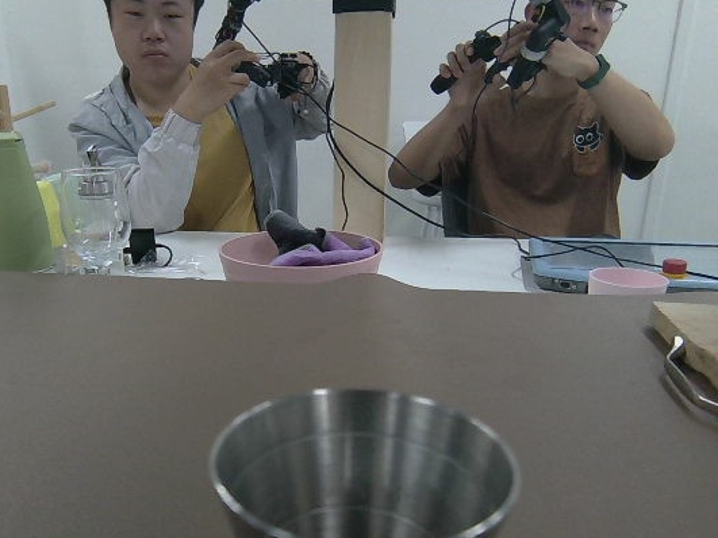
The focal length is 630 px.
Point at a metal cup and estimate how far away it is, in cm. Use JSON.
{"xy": [364, 492], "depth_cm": 12.1}
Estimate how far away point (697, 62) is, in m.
2.055
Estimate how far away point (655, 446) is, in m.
0.313
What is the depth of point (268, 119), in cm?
146.2
